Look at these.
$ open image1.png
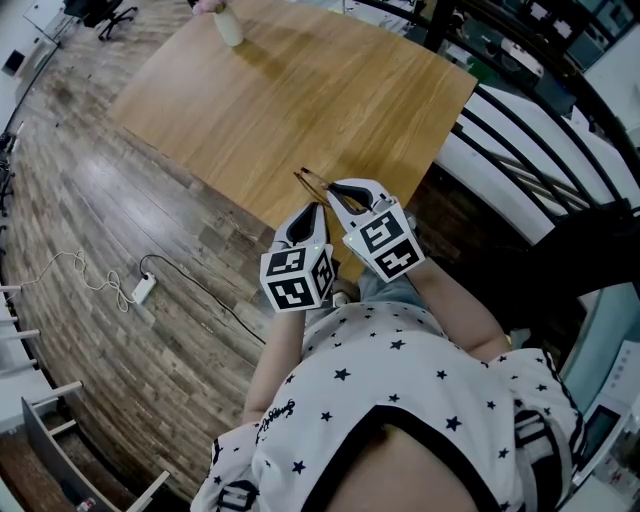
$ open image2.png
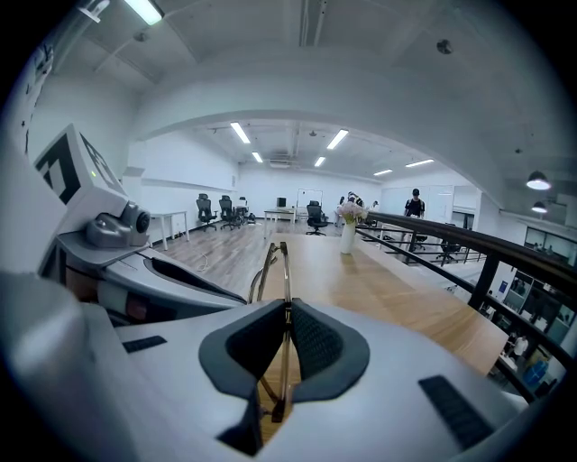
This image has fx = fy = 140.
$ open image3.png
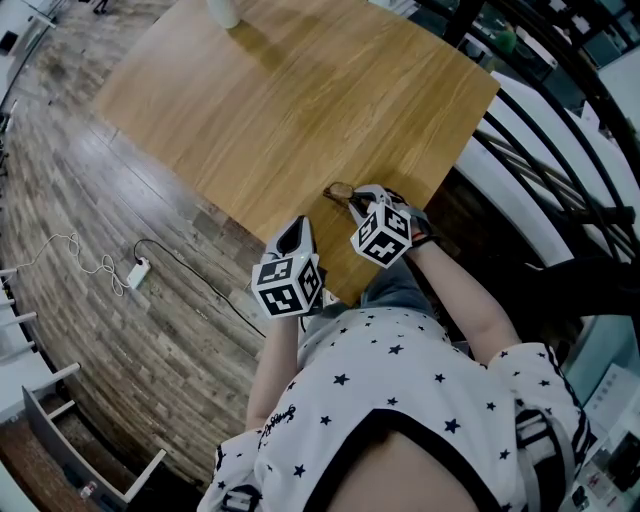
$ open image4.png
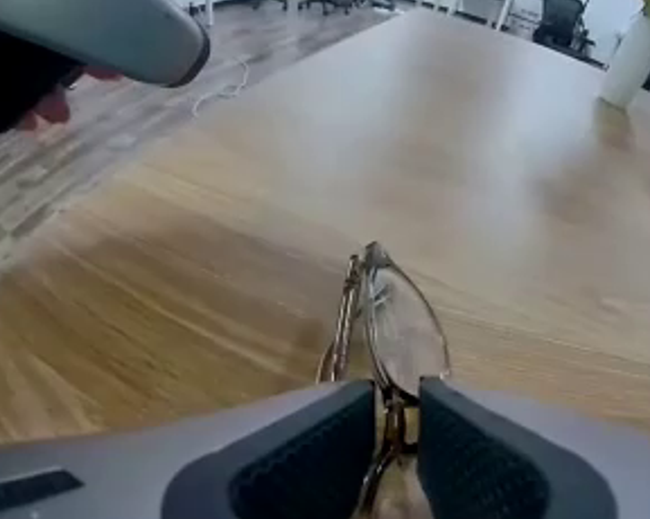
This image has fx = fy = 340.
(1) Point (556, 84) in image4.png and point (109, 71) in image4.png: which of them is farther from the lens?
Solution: Point (556, 84) in image4.png.
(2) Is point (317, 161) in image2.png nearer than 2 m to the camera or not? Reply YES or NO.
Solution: NO.
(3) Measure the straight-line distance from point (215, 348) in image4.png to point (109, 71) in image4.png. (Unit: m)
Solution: 0.10 m.
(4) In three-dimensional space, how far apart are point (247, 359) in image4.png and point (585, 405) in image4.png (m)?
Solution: 0.15 m.
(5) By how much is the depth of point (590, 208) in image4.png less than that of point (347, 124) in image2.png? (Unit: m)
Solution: 1.18 m.
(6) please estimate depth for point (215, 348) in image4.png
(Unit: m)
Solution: 0.14 m.
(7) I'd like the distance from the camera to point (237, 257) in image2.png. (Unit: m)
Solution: 2.33 m.
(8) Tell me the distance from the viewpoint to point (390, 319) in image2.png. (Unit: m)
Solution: 0.27 m.
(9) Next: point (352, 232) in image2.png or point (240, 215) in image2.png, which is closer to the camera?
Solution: Point (352, 232) in image2.png.
